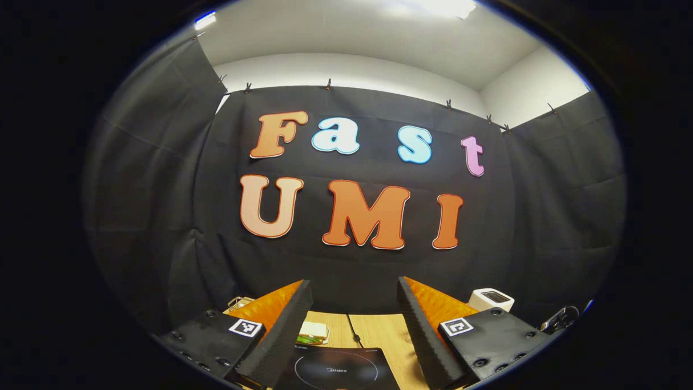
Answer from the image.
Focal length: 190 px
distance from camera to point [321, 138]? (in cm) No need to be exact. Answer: about 89 centimetres
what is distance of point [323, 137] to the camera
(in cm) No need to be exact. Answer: about 89 centimetres
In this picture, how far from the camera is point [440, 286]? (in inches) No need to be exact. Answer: about 29 inches
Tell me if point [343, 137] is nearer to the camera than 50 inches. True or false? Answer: true
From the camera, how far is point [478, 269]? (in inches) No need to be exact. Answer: about 30 inches
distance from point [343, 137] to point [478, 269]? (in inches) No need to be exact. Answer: about 45 inches
